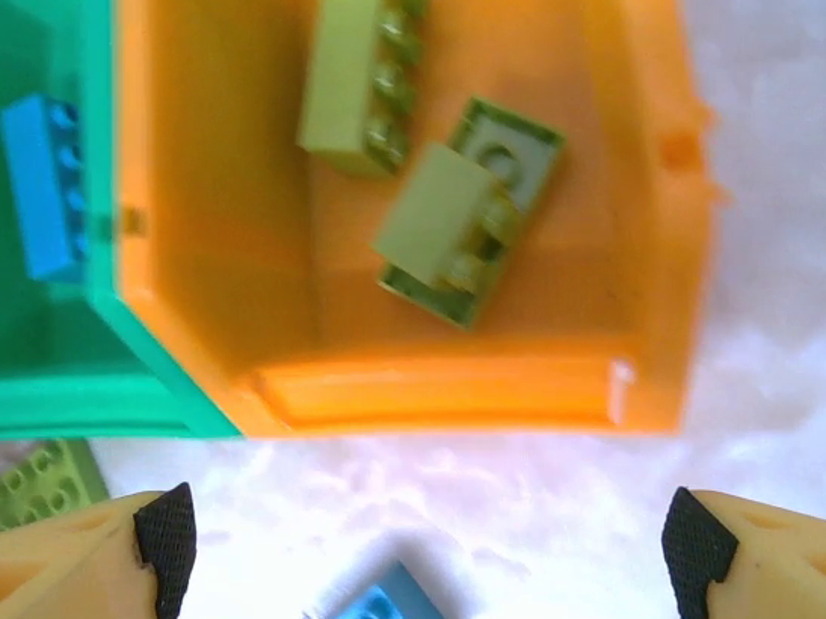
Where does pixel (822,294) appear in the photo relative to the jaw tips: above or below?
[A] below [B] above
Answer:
[B]
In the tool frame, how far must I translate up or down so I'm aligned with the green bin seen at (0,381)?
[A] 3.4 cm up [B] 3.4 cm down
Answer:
[B]
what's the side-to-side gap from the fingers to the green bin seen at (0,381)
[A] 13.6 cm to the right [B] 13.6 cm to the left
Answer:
[B]
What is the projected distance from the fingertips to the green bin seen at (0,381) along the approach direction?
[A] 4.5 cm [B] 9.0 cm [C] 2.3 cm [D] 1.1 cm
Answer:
[B]
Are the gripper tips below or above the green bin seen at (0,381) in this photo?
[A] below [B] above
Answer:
[A]
